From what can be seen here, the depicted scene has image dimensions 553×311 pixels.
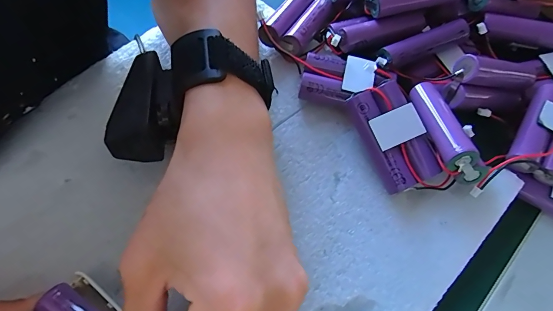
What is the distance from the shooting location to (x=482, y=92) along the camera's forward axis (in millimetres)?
228

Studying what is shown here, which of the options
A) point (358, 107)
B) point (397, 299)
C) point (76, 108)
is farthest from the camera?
point (76, 108)

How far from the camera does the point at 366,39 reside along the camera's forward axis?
250mm

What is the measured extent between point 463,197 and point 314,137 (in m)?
0.103

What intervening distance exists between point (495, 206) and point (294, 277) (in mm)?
148

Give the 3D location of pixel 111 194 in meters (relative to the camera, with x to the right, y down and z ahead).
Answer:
(-0.104, 0.025, 0.218)

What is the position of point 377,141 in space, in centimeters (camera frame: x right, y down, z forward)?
(6.1, -0.8, 20.5)

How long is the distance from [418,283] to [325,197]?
7.4 cm

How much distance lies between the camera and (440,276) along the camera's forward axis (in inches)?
7.82

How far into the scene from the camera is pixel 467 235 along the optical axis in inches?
8.17

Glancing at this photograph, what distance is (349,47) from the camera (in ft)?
0.828

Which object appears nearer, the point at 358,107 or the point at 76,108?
the point at 358,107

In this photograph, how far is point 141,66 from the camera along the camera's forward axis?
0.222m

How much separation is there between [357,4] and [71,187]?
0.245 meters

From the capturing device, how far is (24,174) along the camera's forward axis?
219 millimetres

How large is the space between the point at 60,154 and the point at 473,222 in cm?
26.7

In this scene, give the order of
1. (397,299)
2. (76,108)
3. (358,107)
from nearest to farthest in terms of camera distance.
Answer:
(397,299) < (358,107) < (76,108)

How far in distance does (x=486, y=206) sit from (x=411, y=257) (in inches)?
2.30

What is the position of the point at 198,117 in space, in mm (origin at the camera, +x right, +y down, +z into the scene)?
(-38, -18, 168)

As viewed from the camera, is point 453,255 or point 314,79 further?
point 314,79

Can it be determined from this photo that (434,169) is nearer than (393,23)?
Yes

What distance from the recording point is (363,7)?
26.7cm

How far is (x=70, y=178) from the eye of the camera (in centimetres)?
22.2
